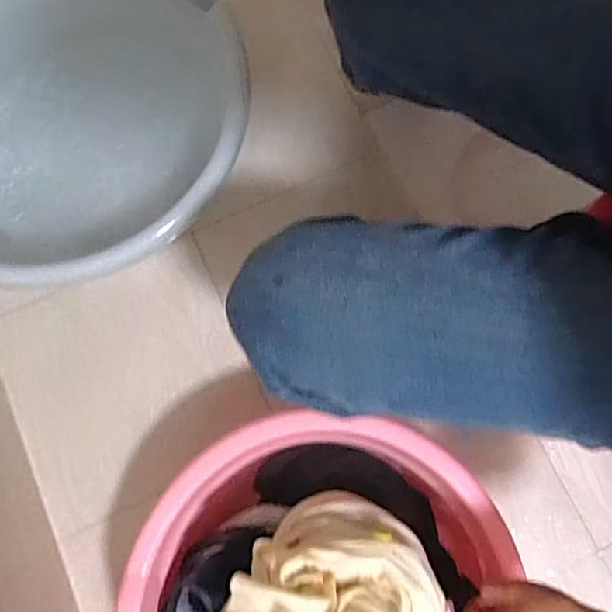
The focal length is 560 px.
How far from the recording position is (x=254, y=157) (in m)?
0.806

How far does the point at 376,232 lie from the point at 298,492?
21.72 inches

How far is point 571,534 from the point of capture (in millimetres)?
733

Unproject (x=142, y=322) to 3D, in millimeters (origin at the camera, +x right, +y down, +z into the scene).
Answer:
(-216, 19, 750)

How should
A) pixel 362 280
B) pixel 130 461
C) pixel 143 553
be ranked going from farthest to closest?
pixel 130 461 → pixel 143 553 → pixel 362 280

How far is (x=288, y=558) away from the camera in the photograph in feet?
1.646

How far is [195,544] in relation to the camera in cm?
63.5

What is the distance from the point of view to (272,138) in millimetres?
804

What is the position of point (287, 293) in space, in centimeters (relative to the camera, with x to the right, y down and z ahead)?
(-1.1, -0.9, 34.3)

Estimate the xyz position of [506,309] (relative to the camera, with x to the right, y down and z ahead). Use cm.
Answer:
(12.6, 0.1, 34.6)

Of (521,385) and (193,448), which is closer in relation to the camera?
(521,385)

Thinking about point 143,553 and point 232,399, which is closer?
point 143,553

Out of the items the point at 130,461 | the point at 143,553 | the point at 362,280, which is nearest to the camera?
the point at 362,280

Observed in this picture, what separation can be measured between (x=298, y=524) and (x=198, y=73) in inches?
22.99

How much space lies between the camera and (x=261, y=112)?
0.784 m

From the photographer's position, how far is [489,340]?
1.120ft

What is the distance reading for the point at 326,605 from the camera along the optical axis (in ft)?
1.578

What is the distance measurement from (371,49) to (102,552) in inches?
25.96

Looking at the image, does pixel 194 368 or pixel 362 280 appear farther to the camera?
pixel 194 368

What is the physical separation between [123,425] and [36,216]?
31.5 centimetres

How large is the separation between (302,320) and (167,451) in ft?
1.593

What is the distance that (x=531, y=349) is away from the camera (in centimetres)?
34.5

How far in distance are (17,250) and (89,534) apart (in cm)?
36.4
